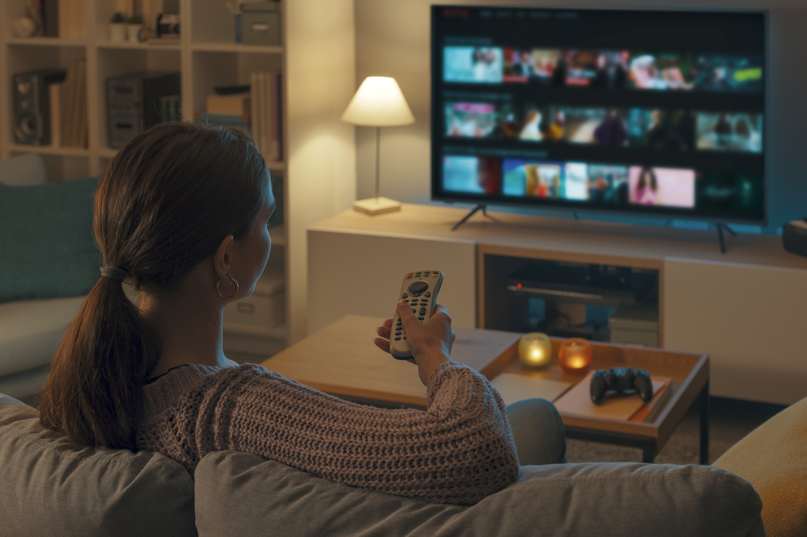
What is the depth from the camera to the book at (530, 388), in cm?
222.9
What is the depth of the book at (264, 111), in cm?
349.8
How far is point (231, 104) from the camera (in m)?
3.555
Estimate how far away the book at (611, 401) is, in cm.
207.2
